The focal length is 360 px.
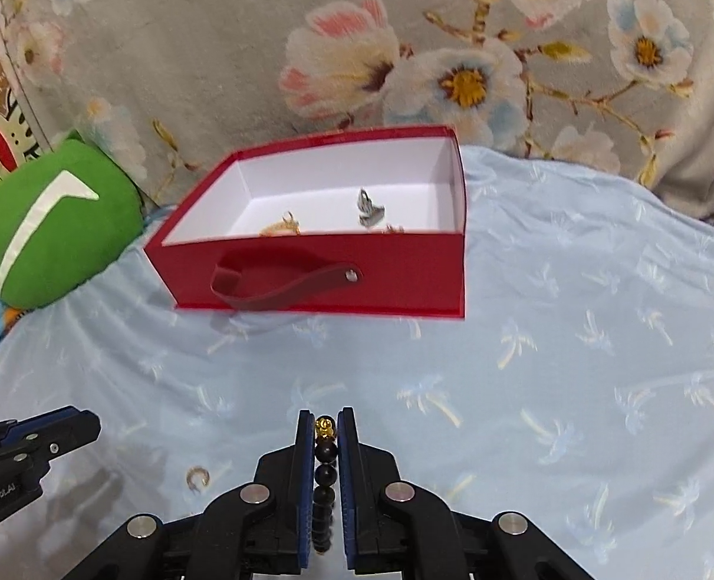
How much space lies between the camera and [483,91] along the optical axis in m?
0.445

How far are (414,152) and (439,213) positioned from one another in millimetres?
96

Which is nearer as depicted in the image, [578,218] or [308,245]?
[308,245]

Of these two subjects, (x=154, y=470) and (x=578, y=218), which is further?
(x=578, y=218)

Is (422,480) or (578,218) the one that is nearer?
(422,480)

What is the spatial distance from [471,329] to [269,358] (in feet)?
0.595

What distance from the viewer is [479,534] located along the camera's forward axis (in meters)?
0.065

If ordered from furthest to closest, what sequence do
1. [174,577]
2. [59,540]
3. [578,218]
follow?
1. [578,218]
2. [59,540]
3. [174,577]

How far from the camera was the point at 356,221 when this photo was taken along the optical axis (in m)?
0.461

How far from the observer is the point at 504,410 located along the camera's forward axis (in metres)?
0.242

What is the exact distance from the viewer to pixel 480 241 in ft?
1.359

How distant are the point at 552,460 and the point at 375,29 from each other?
509mm

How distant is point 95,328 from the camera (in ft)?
1.285

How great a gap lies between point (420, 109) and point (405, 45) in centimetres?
10.5

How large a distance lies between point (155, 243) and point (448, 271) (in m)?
0.309

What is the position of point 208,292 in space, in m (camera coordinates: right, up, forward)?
(-0.160, 0.000, 0.372)

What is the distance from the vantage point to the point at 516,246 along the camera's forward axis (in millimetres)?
403

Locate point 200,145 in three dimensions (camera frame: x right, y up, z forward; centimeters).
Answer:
(-25.4, 25.0, 53.9)

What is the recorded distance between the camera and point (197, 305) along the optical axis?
39.4 cm

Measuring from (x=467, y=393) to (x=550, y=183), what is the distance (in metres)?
0.336

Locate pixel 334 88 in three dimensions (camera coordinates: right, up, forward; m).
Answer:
(-0.026, 0.293, 0.471)

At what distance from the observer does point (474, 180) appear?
479mm

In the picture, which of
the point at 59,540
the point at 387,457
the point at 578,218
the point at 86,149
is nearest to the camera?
the point at 387,457
